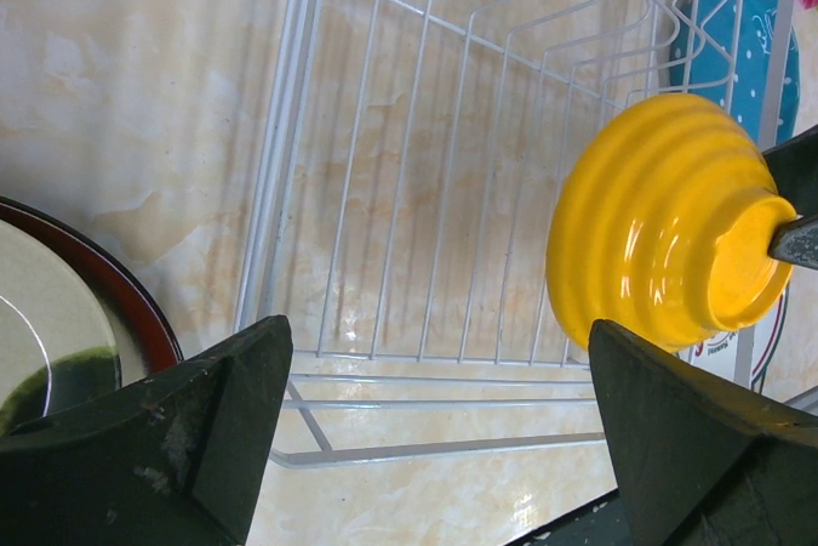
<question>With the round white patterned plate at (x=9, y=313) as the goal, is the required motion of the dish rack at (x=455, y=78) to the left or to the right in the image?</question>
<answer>left</answer>
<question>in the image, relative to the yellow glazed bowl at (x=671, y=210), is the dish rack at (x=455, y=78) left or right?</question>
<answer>left</answer>
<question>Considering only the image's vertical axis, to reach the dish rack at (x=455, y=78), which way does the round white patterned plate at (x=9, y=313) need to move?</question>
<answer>up</answer>
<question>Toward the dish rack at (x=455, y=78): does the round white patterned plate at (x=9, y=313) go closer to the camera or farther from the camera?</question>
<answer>farther</answer>
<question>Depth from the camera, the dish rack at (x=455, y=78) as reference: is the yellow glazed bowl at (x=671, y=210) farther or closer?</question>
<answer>closer</answer>
